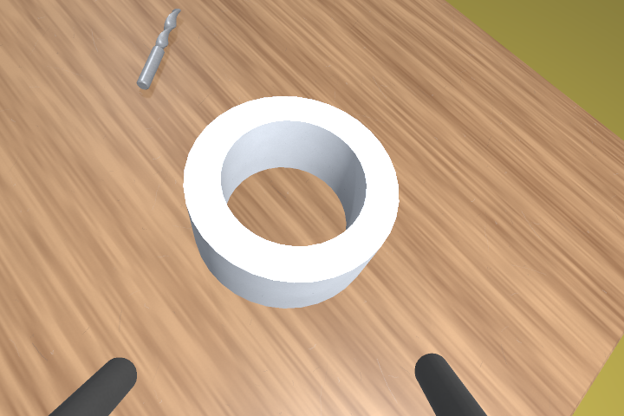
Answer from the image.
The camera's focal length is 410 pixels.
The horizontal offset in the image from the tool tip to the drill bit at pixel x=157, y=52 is 9.8 cm left.
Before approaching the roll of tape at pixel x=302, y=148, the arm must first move 0.6 cm right and 7.5 cm up.
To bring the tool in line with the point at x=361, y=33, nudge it right.
